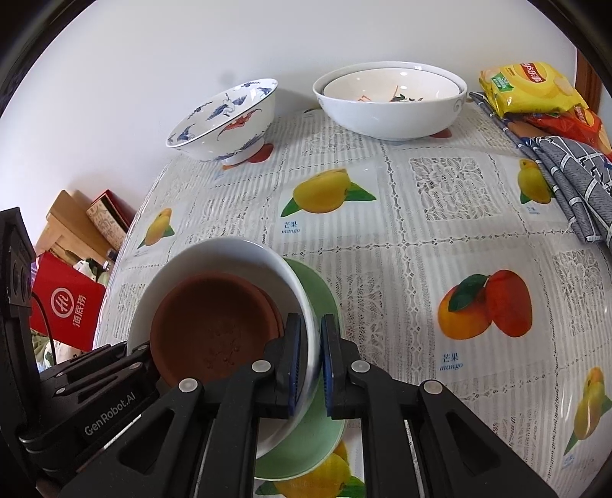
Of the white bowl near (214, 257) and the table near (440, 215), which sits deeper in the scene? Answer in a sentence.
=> The table is more distant.
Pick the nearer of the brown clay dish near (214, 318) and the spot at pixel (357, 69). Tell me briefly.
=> Should be the brown clay dish near (214, 318).
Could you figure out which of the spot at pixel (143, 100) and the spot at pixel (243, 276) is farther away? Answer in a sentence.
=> That's the spot at pixel (143, 100).
